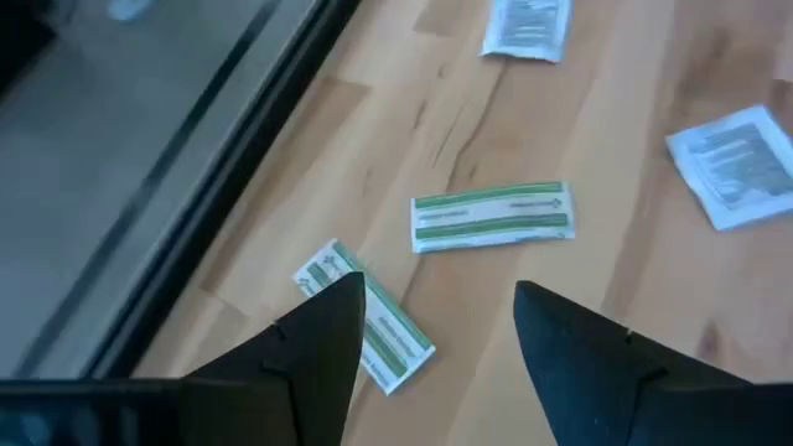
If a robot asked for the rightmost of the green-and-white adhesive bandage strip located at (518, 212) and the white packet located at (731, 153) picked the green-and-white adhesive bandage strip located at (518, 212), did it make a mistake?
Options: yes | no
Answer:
yes
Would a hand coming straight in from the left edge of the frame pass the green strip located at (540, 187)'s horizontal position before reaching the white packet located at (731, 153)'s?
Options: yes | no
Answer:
yes
